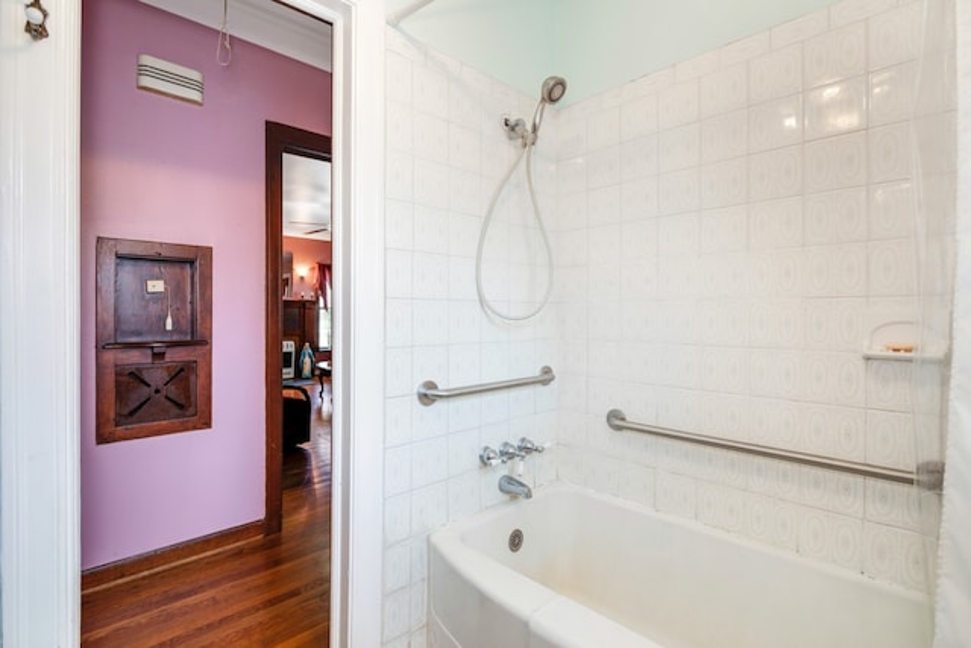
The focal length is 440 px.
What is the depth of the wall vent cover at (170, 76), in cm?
205.7
